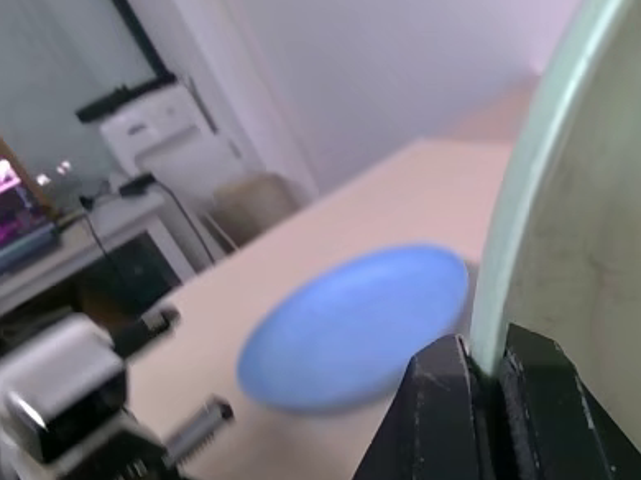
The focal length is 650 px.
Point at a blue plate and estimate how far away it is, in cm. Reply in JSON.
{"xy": [290, 365], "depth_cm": 49.9}
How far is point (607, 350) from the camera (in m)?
0.12
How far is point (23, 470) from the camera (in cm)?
26.6
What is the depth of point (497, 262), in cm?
8.0
